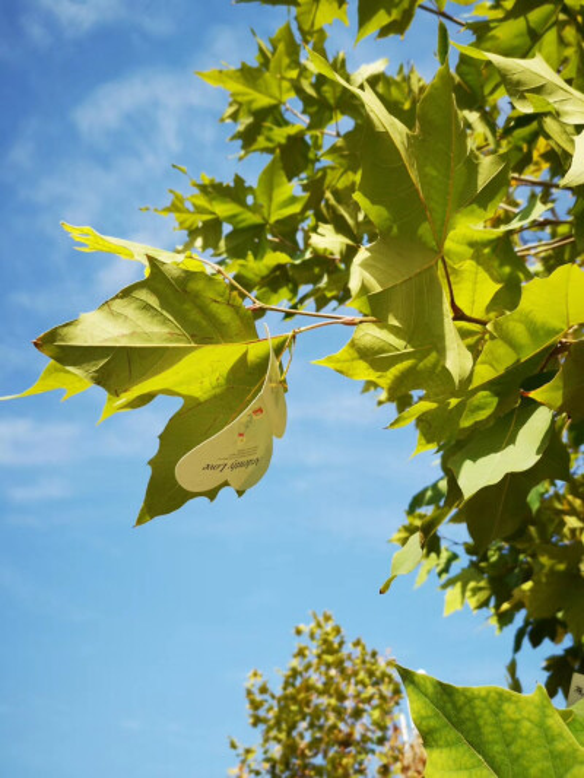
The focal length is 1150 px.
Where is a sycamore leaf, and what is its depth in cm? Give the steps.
Location: (149, 329)
Opposite edges: (47, 355), (240, 299)
Span in the image = sqrt((240 - 47)**2 + (355 - 299)**2) = 201 px
Actual span ~ 11.2 cm
Depth = focal length * actual span / span in the image = 1150 * 11.2 / 201 = 64.1 cm
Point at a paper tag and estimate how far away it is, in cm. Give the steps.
Location: (240, 443)
Opposite edges: (196, 491), (282, 389)
Span in the image = sqrt((282 - 196)**2 + (491 - 389)**2) = 133 px
Actual span ~ 7.7 cm
Depth = focal length * actual span / span in the image = 1150 * 7.7 / 133 = 66.6 cm
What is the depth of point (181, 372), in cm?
67.8
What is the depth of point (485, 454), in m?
0.673
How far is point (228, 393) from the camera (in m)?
0.702
